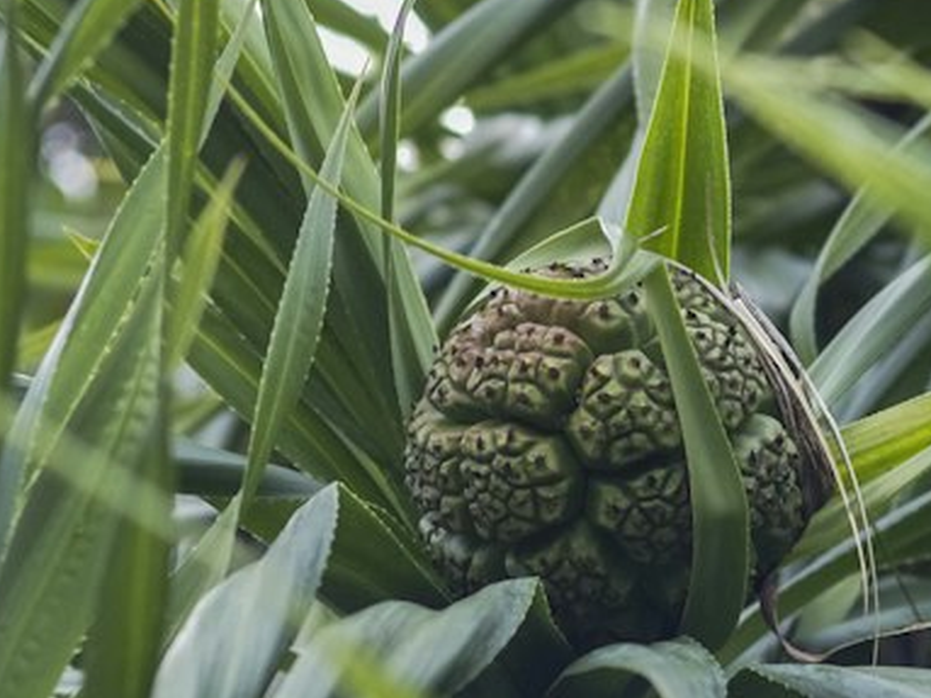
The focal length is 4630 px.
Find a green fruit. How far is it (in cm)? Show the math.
Pixel: (601, 451)
Endpoints: (409, 458), (820, 441)
Apparent span = sqrt((820 - 409)**2 + (458 - 441)**2) = 411 px
Actual span ~ 18.9 cm
Depth = focal length * actual span / apparent span = 4630 * 18.9 / 411 = 212.9 cm
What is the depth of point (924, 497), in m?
2.210
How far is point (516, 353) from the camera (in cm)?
212.5
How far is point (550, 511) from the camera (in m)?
2.117
